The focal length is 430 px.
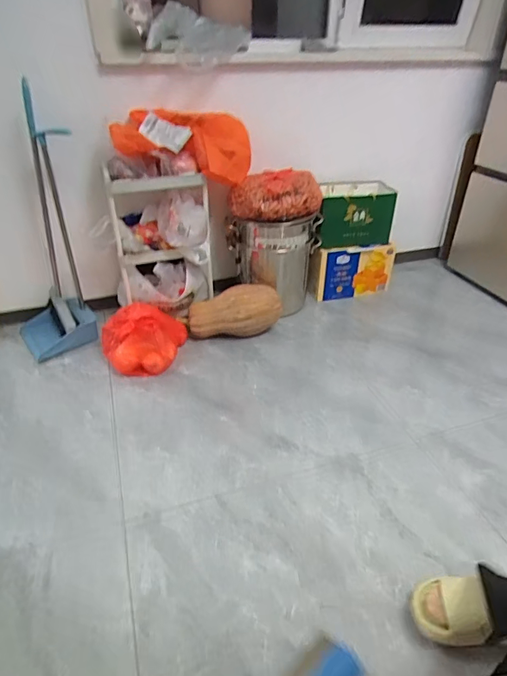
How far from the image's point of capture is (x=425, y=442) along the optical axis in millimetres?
1165

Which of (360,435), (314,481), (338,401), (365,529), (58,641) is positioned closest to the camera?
(58,641)

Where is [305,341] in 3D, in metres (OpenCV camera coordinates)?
(0.181, 0.012, 1.511)

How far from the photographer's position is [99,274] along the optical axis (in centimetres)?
150.1

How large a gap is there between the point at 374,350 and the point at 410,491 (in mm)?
548

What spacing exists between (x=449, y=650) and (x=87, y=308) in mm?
1400

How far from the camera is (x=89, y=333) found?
146.4 cm

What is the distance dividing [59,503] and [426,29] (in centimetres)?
193.4

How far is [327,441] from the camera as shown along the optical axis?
1158 millimetres

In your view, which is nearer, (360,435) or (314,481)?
(314,481)

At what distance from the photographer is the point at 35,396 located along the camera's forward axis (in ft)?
4.24

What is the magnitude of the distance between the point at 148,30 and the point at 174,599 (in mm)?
1351

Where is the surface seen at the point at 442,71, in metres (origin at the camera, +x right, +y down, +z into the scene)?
(0.693, -0.978, 1.588)

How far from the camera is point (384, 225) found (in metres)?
1.63

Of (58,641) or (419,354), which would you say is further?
(419,354)

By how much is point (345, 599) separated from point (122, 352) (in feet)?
2.96

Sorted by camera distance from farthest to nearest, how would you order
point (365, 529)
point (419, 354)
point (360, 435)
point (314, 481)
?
point (419, 354) > point (360, 435) > point (314, 481) > point (365, 529)

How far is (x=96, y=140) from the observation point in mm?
1206

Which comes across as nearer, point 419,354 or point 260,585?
point 260,585

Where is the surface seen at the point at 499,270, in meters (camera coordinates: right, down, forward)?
(1.086, -0.298, 1.907)

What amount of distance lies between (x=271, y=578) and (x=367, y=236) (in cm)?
122.7

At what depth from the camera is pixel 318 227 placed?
60.69 inches

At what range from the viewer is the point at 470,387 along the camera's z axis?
1.35 metres
